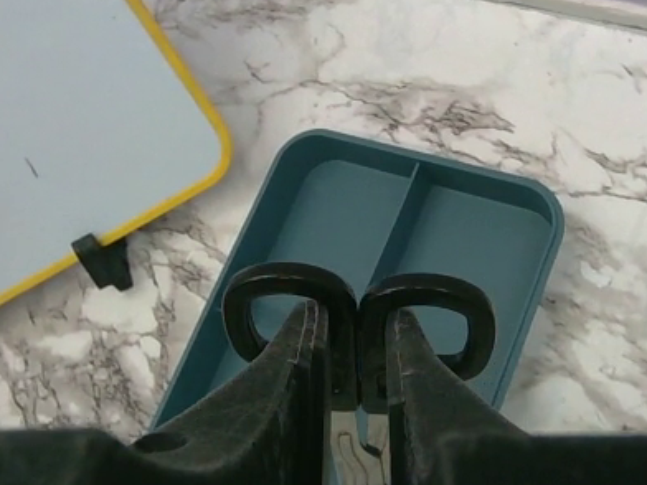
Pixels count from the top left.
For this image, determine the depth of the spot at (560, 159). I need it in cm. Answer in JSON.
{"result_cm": 31.5}
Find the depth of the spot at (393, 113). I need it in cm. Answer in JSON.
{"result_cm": 36.5}
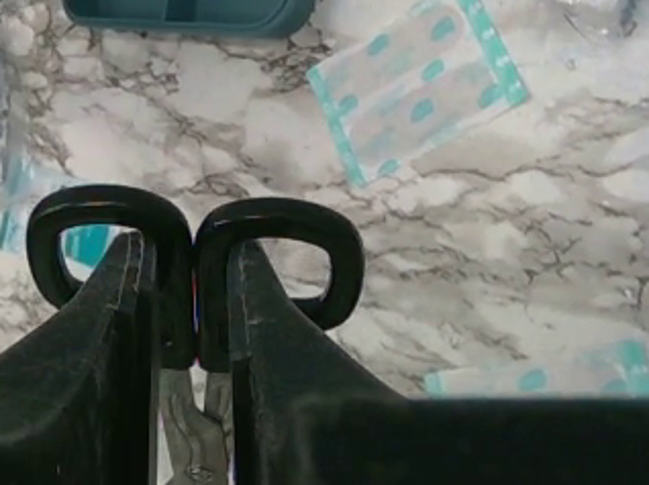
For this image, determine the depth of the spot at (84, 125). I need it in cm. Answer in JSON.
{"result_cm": 46.1}
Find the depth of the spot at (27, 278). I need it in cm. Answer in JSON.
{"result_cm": 48.0}
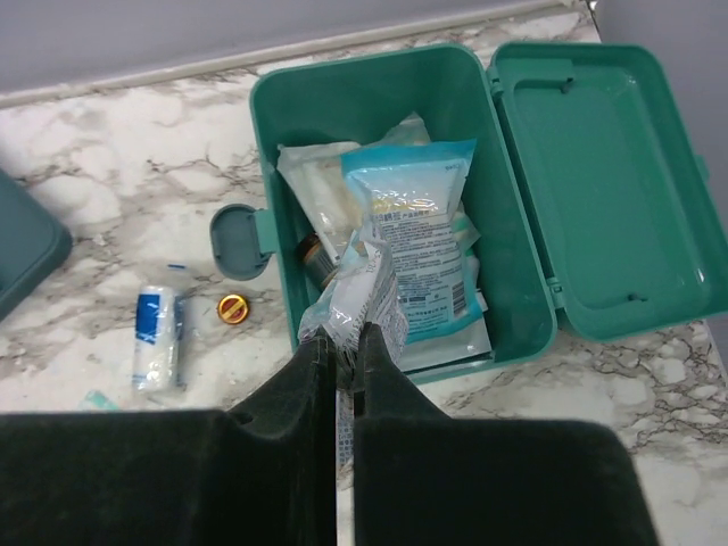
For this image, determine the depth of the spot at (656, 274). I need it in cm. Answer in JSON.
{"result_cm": 32.7}
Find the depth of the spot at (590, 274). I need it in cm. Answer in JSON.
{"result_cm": 30.6}
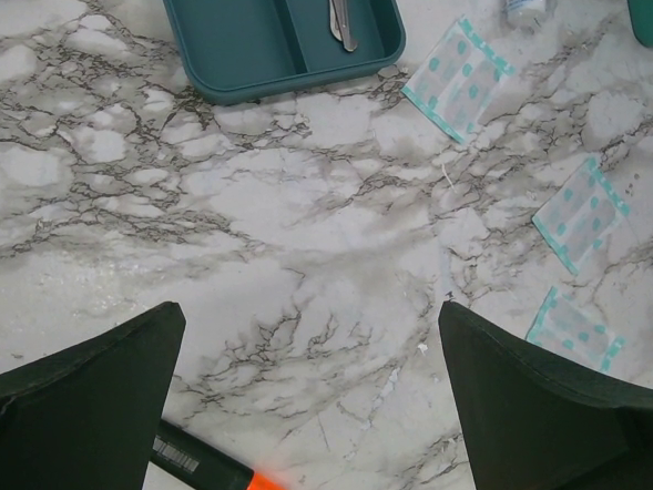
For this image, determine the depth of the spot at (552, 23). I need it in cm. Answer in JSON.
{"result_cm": 38.6}
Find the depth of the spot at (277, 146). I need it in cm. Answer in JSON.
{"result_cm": 31.2}
